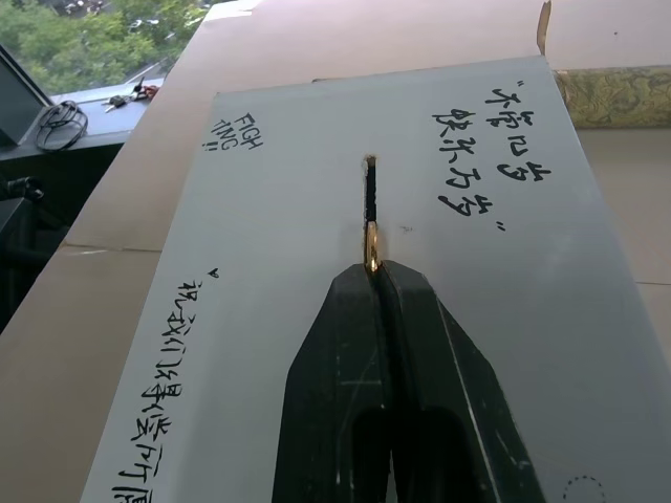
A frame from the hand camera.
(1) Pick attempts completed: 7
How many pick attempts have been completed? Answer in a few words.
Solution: 7 pick attempts
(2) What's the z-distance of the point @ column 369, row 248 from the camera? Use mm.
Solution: 108
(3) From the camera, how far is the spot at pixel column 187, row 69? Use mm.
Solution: 519
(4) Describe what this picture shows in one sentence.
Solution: A black two-fingered gripper is over a grey board with black handwriting on it, with a thin gold-and-black object at its tips and a window with green trees in the background.
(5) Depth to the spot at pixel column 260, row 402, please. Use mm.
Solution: 96
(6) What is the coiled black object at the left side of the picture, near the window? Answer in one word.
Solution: Cable
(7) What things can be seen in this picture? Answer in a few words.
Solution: Gripper, small gold-and-black object, grey board with writing, cable, keys, window, trees
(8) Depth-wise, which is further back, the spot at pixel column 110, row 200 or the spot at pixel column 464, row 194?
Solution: spot at pixel column 110, row 200
